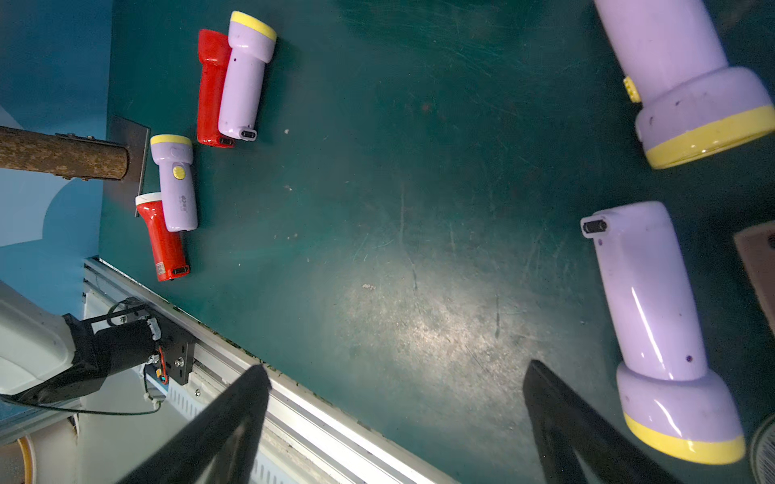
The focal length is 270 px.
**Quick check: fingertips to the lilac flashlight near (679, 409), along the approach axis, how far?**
approx. 0.025 m

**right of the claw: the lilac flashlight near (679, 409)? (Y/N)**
Y

